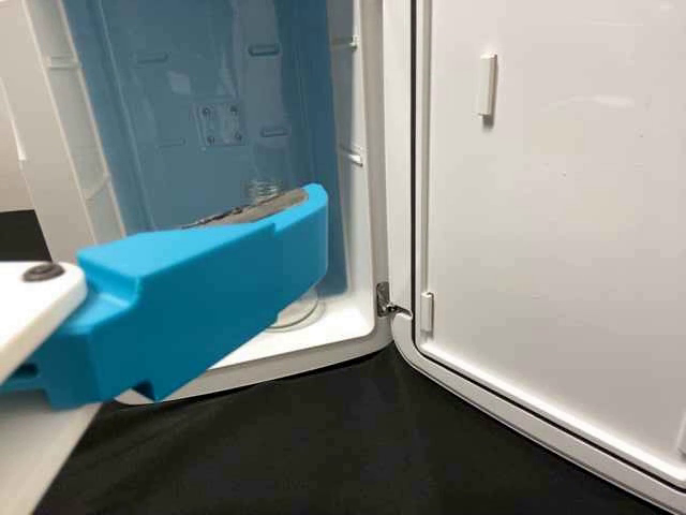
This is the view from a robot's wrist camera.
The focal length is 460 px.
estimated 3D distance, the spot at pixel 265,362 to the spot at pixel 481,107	27.4 centimeters
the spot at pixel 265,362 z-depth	41.9 centimeters
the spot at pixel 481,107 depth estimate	29.3 centimeters
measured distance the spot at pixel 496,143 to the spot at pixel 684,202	10.5 centimeters
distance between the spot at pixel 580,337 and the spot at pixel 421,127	17.2 centimeters
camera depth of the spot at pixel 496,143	29.3 centimeters
